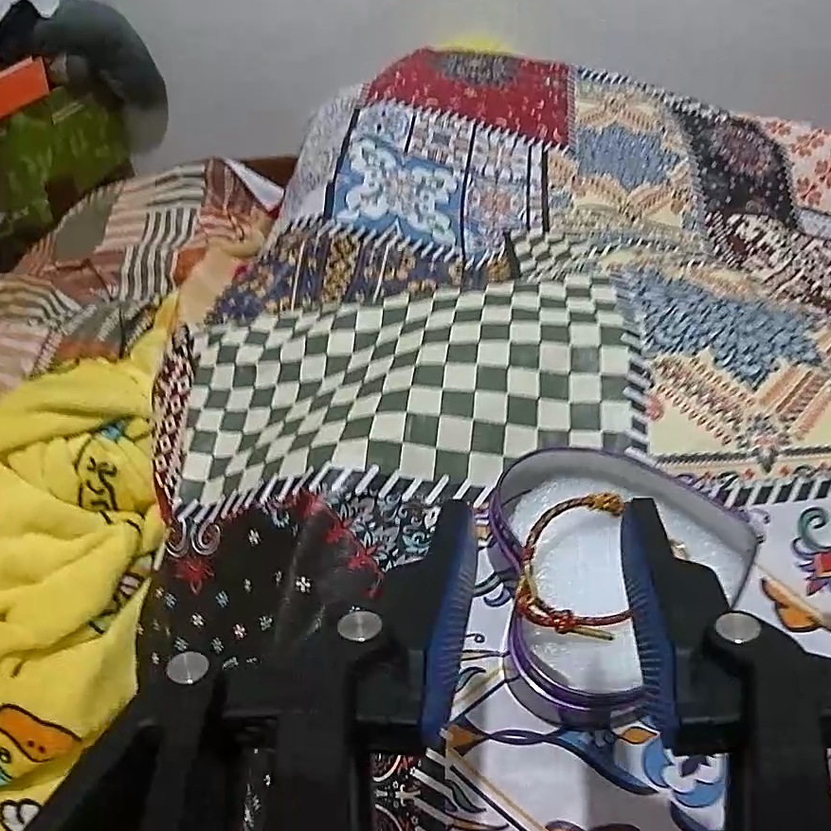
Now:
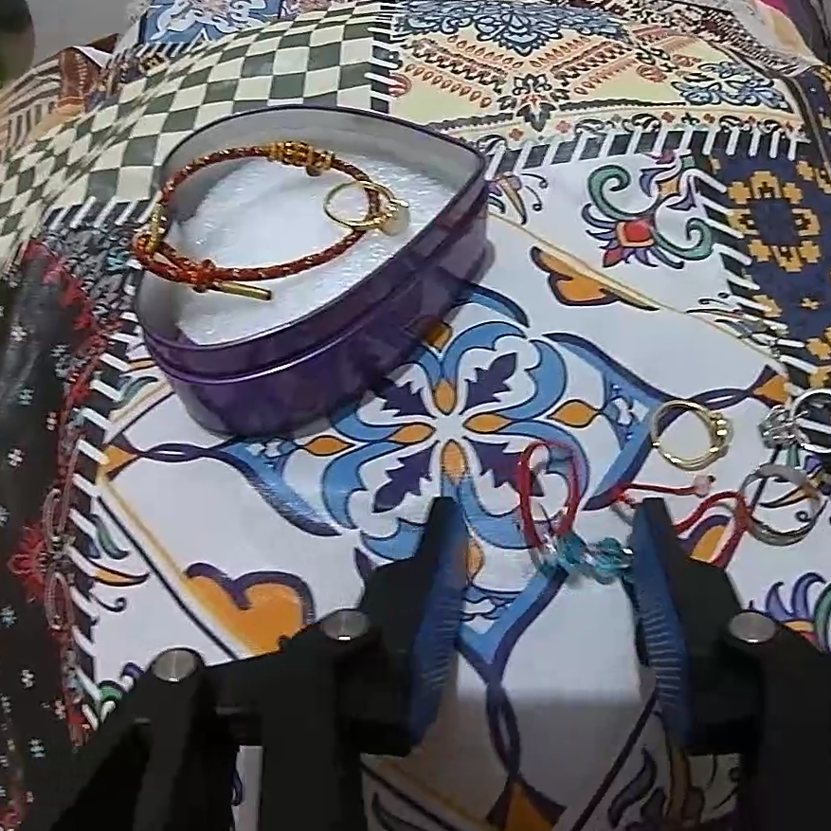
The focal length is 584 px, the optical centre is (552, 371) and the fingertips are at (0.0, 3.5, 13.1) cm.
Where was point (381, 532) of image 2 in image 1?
[686, 788]
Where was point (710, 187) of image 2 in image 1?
out of view
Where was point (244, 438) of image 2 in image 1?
[573, 728]
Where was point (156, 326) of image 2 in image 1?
[520, 654]
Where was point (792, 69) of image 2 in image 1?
out of view
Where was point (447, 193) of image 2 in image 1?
[731, 560]
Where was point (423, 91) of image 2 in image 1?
[674, 418]
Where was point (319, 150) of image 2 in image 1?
[625, 501]
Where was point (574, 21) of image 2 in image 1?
[781, 341]
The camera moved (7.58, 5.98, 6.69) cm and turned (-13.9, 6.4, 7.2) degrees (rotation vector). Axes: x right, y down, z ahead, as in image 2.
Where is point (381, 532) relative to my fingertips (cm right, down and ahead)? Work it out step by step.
Match in image 1: (686, 788)
Lens distortion: too large to triangulate
Depth by eye: about 11.7 cm
Right of the camera: about -3.6 cm
Down from the camera: about 3.4 cm
Offset = (right, down, depth) - fingertips = (-3.6, 3.4, 11.7) - (0.0, 3.5, 13.1) = (-3.6, -0.1, -1.4) cm
Would closing now pinch that exact spot? maybe
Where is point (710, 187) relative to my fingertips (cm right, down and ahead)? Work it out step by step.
Match in image 1: out of view, so can't triangulate
Depth by eye: about 19.9 cm
Right of the camera: about 5.7 cm
Down from the camera: about -6.7 cm
Offset = (right, down, depth) - fingertips = (5.7, -6.7, 19.9) - (0.0, 3.5, 13.1) = (5.7, -10.2, 6.8) cm
Would closing now pinch that exact spot? no
